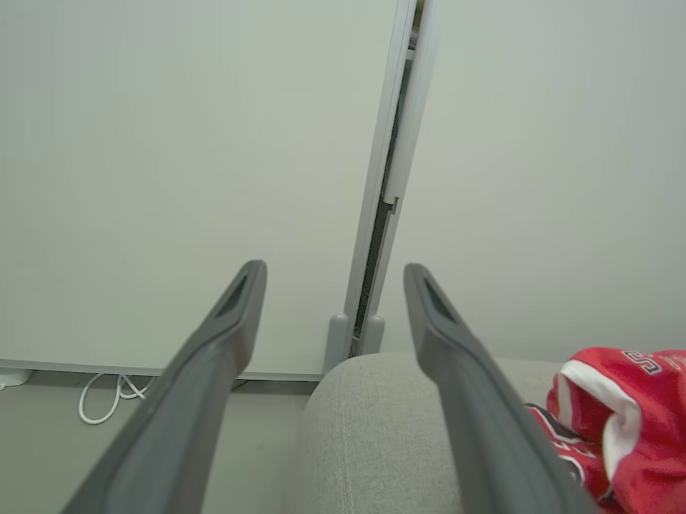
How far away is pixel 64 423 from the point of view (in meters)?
0.661

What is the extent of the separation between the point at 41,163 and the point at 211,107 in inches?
11.89

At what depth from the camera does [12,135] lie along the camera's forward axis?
538 millimetres

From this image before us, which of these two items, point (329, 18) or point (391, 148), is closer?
point (329, 18)

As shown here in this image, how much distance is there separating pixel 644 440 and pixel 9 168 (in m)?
0.865

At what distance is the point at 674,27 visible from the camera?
22.86 inches

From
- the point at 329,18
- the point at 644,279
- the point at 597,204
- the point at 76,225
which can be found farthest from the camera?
the point at 644,279

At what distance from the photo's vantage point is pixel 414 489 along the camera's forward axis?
280 mm

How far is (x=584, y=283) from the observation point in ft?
2.547

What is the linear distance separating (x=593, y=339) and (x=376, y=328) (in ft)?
1.771

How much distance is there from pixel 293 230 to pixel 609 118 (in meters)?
0.627

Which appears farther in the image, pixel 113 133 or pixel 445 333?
pixel 113 133

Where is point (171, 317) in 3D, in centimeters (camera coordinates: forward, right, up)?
(69.4, -34.7, -12.2)

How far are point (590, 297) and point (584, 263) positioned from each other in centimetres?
9.7

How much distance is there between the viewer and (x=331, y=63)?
22.08 inches

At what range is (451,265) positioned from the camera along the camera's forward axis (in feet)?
2.386

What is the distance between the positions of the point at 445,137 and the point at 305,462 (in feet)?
1.806

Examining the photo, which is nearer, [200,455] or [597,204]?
[200,455]

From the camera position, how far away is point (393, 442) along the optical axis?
324mm

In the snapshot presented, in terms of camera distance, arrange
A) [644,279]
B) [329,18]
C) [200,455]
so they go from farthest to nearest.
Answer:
[644,279], [329,18], [200,455]

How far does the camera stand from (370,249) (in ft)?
2.329

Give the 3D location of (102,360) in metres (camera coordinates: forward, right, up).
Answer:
(0.711, -0.504, -0.217)

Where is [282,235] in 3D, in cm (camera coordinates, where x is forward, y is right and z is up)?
(66.1, -11.6, 4.1)
